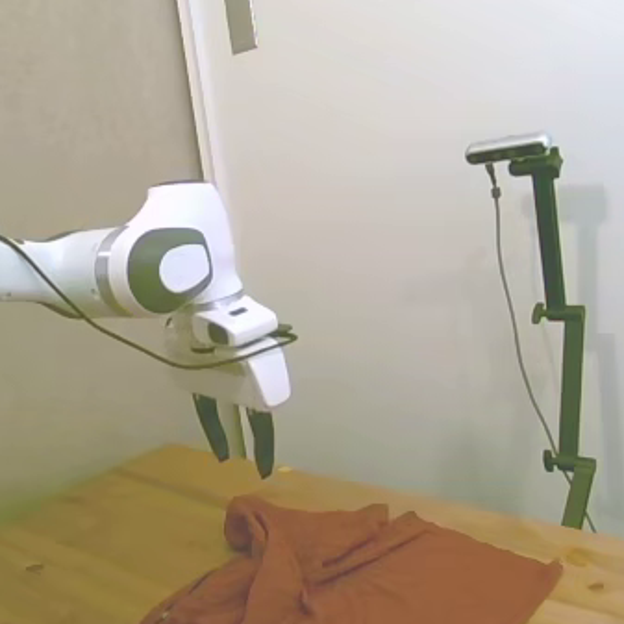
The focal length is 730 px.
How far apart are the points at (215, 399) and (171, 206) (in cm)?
26.5
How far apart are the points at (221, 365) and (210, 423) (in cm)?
10.8
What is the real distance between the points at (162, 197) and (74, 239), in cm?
10.2
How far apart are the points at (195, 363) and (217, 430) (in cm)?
10.0
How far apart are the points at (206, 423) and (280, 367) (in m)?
0.172
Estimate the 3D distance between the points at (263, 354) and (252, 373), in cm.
2.4
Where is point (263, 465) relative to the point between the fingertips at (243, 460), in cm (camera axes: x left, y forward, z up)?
-2.6, -4.3, -0.1
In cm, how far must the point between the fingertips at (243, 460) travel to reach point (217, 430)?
5.2
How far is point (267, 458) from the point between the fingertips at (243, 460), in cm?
5.3
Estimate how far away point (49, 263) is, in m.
0.748
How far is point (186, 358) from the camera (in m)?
0.888
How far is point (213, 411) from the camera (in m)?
0.912
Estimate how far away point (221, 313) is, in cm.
79.3
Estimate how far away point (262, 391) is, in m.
0.779
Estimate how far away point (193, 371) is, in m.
0.880
